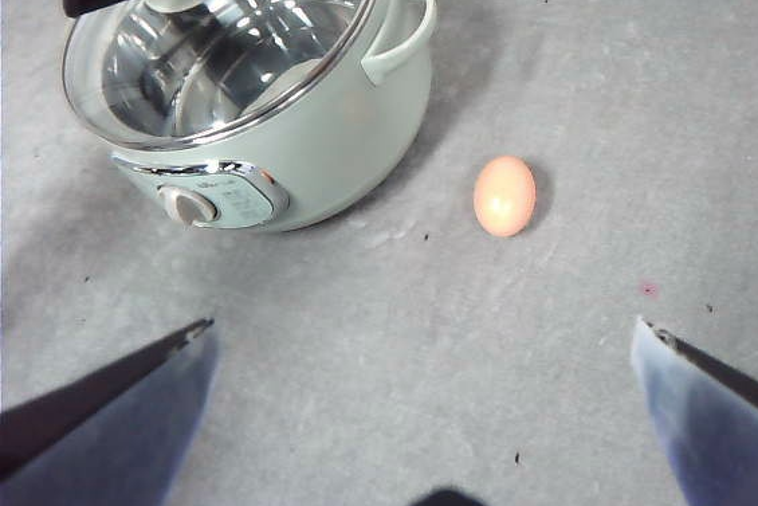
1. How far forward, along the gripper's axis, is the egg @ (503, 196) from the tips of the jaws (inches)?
Roughly 10 in
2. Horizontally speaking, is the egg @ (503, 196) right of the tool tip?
Yep
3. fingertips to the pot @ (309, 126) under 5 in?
Nope
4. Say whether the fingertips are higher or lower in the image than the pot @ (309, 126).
Lower
